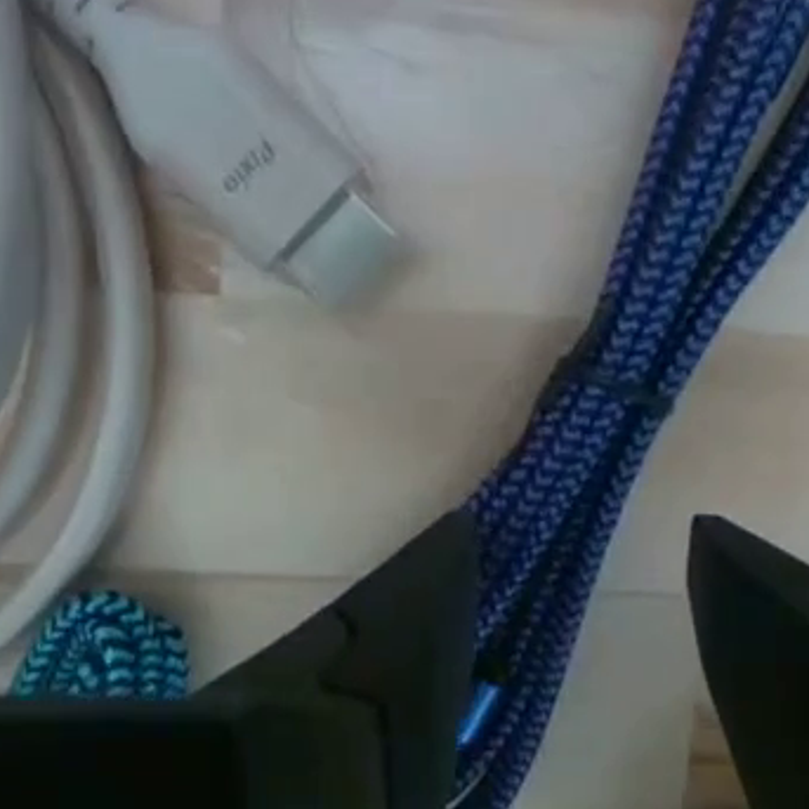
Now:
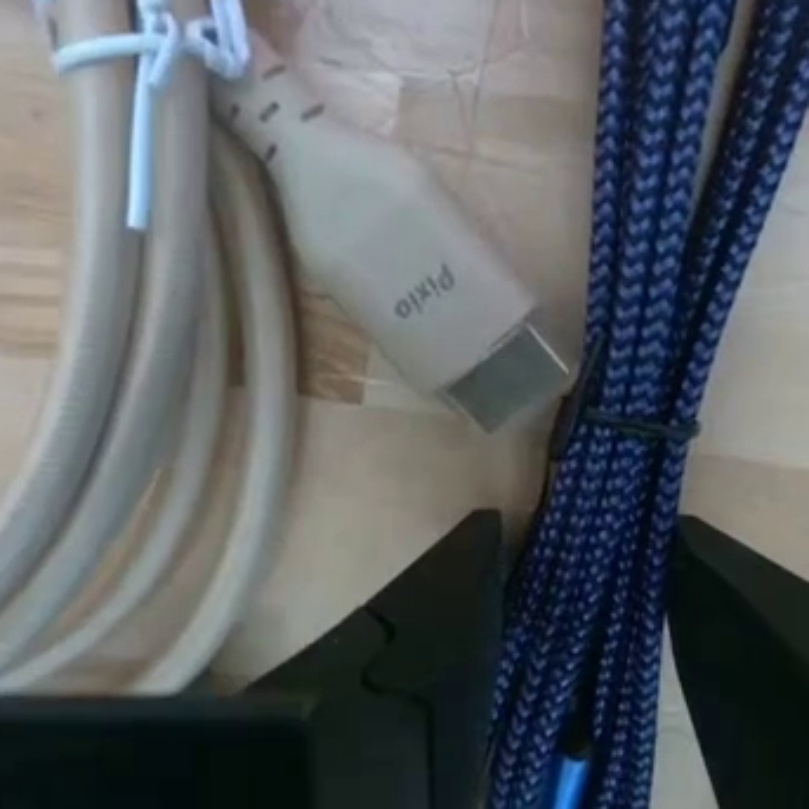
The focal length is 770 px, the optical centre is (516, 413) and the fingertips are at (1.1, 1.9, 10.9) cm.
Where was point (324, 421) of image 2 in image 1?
[184, 314]
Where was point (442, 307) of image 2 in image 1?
[266, 179]
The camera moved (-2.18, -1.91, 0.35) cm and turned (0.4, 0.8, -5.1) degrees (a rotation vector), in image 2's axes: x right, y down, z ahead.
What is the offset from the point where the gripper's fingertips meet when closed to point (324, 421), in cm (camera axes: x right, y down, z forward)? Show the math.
In image 1: (184, 314)
Lens distortion: small
With the camera's turn undone = (184, 314) rotated by (-0.4, -0.8, 5.1) degrees = (181, 289)
Disparity in x = 181 - 324 = -143 px
Pixels from centre = 181 - 516 = -335 px
Depth = (focal length · move right - pixels from centre · move ahead) / disparity = (770 · (-2.18) - (-335) · 0.35) / (-143) = (-1678.6 - (-117.25)) / (-143) = -1561.35 / (-143) = 10.9 cm
Right of the camera = (x - centre x) · depth / focal length = (324 - 516) · 10.9 / 770 = -2.7 cm
Down from the camera = (y - centre y) · depth / focal length = (421 - 413) · 10.9 / 770 = 0.1 cm
From the fingertips = (right, down, depth) - fingertips = (-2.7, 0.1, 10.9) - (1.1, 1.9, 10.9) = (-3.8, -1.8, 0.0) cm
Would the fingertips close on that exact spot? maybe
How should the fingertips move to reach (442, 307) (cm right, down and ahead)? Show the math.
In image 1: (266, 179)
Lens distortion: small
With the camera's turn undone = (266, 179) rotated by (-0.4, -0.8, 5.1) degrees = (276, 162)
Disparity in x = 276 - 442 = -166 px
Pixels from centre = 276 - 516 = -240 px
Depth = (focal length · move right - pixels from centre · move ahead) / disparity = (770 · (-2.18) - (-240) · 0.35) / (-166) = (-1678.6 - (-84)) / (-166) = -1594.6 / (-166) = 9.6 cm
Right of the camera = (x - centre x) · depth / focal length = (442 - 516) · 9.6 / 770 = -0.9 cm
Down from the camera = (y - centre y) · depth / focal length = (307 - 413) · 9.6 / 770 = -1.3 cm
From the fingertips = (right, down, depth) - fingertips = (-0.9, -1.3, 9.6) - (1.1, 1.9, 10.9) = (-2.0, -3.2, -1.3) cm
Would the fingertips close on that exact spot? no
